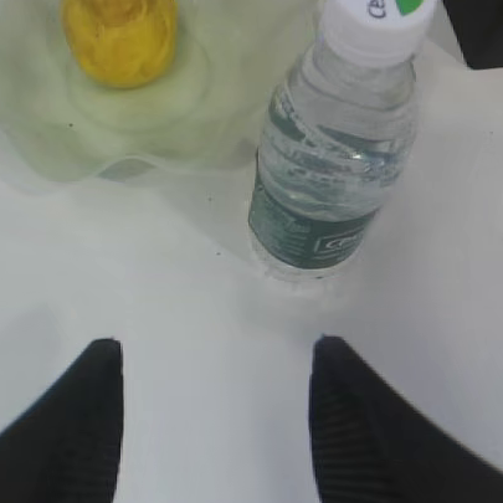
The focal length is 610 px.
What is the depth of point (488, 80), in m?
0.387
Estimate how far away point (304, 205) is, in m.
0.247
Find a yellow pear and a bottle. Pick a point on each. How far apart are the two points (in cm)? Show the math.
Yellow pear: at (118, 4), depth: about 32.3 cm
Bottle: at (342, 122), depth: about 20.8 cm
Offset in the image plane: about 12.2 cm
Depth offset = 32.3 - 20.8 = 11.5 cm
Total distance = sqrt(offset in the image plane^2 + depth offset^2) = sqrt(12.2^2 + 11.5^2) = 16.8 cm
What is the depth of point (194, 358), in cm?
31.0
